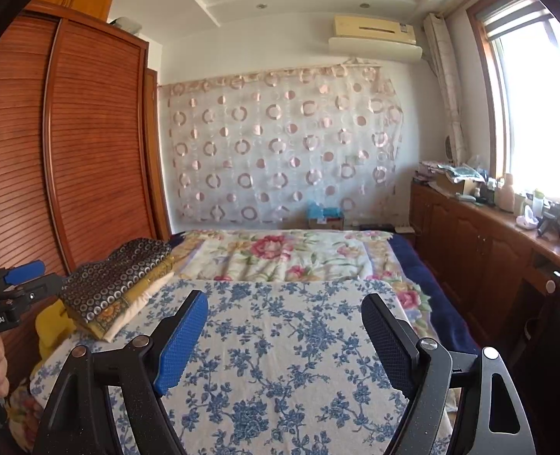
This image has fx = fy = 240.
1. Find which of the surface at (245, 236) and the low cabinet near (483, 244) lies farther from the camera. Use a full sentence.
Of the surface at (245, 236) and the low cabinet near (483, 244), the one with the larger depth is the surface at (245, 236).
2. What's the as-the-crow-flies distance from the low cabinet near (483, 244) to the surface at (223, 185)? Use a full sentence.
The 3D distance between the low cabinet near (483, 244) and the surface at (223, 185) comes to 2184 millimeters.
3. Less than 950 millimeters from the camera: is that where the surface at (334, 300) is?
Yes
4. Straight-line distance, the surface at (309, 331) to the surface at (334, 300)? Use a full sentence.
In the real scene, the surface at (309, 331) and the surface at (334, 300) are separated by 100 millimeters, point to point.
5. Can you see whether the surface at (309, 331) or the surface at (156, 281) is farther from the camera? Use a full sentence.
In this photo, of the surface at (309, 331) and the surface at (156, 281), the more distant one is the surface at (156, 281).
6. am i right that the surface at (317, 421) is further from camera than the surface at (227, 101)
No
